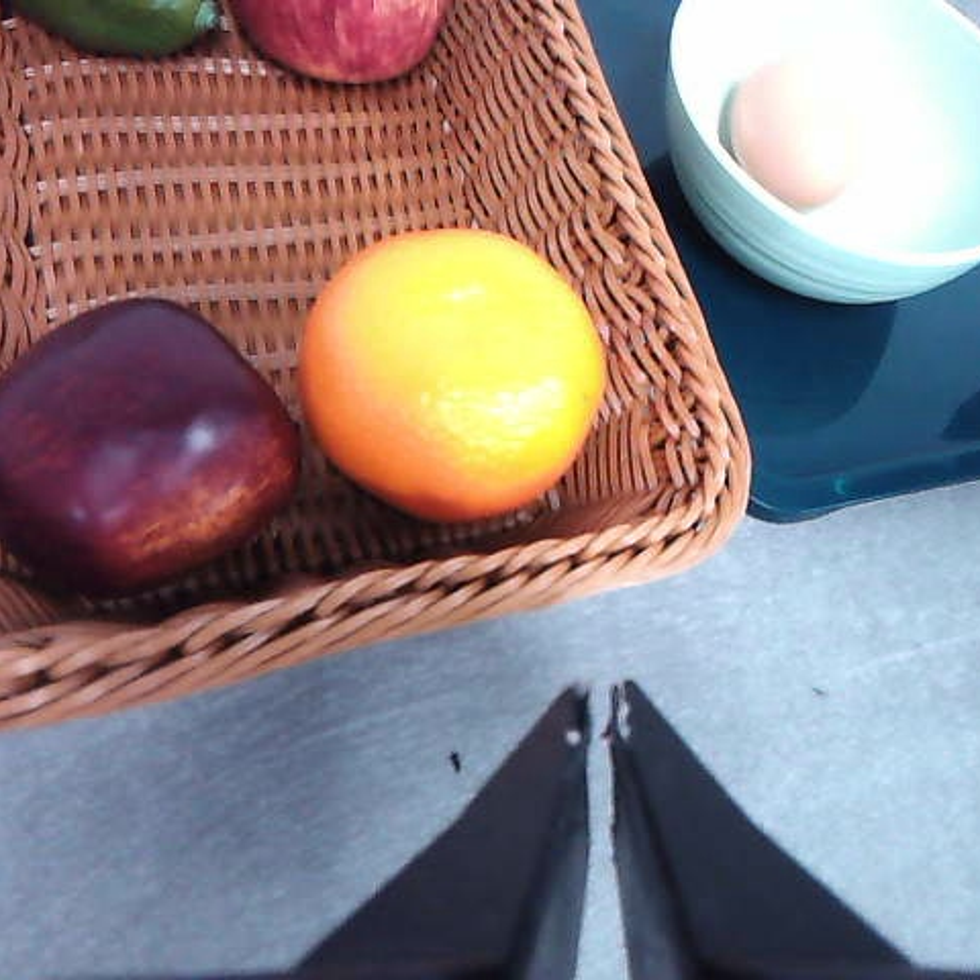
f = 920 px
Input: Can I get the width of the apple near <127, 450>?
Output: About 6.1 cm
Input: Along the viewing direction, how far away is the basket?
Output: About 28.7 cm
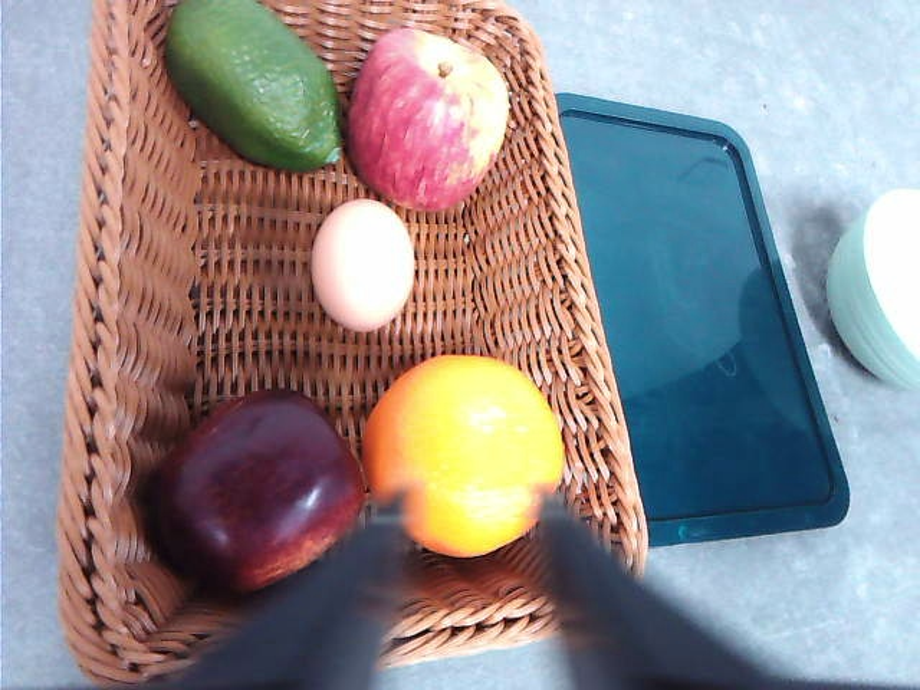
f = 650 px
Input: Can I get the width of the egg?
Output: About 4.2 cm
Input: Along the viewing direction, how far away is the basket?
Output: About 27.2 cm
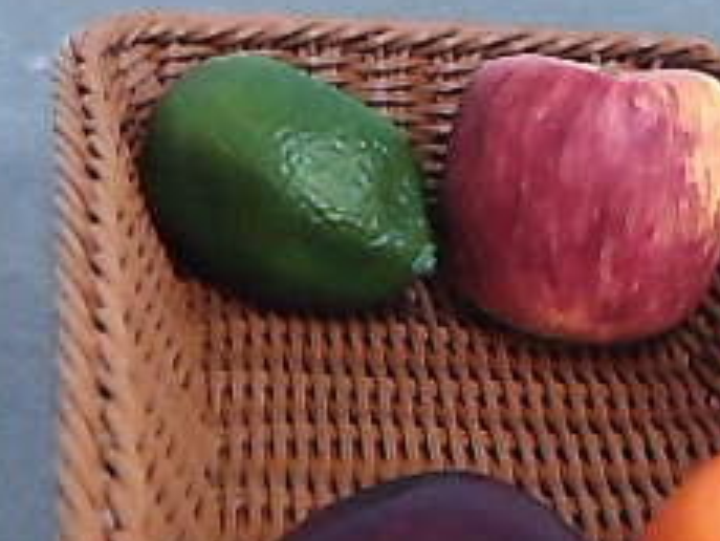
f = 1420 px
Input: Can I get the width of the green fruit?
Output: About 5.6 cm
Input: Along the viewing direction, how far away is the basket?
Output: About 33.6 cm
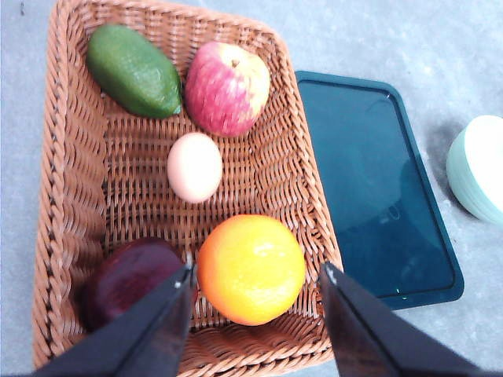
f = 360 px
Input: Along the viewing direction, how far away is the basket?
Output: About 27.9 cm
